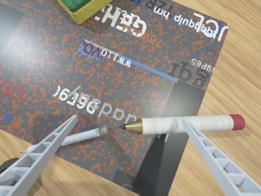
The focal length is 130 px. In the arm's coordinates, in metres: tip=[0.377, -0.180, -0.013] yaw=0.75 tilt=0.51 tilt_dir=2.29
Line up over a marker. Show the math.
Marker: at (178, 127)
Spot straight below the gripper: (129, 118)
Offset right in the image ~ 0.050 m
Offset up in the image ~ -0.007 m
Image right, in the arm's axes = (cos(yaw), sin(yaw)) = (cos(0.75), sin(0.75)) = (0.732, 0.682)
Image up, in the arm's axes = (-sin(yaw), cos(yaw)) = (-0.682, 0.732)
Move = offset right * image right + offset up * image up = 0.050 * (0.732, 0.682) + (-0.007) * (-0.682, 0.732) = (0.041, 0.029) m
Target = tip + move = (0.377, -0.180) + (0.041, 0.029) = (0.418, -0.151) m
Distance to move = sqrt(0.041**2 + 0.029**2) = 0.050 m
Lined up before moving (within 0.02 m)? 0.050 >= 0.02, so no
